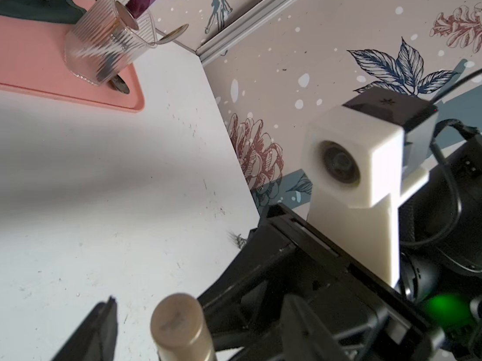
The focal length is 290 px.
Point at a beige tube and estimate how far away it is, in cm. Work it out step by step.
Pixel: (180, 333)
Opposite edges: (160, 359), (213, 342)
Size in pixels = sqrt((213 - 160)**2 + (359 - 342)**2) = 56 px
True size ~ 1.9 cm
Distance = focal length * true size / size in pixels = 290 * 1.9 / 56 = 9.8 cm
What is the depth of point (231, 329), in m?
0.161
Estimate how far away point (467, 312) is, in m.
0.195
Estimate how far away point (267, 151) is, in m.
0.848
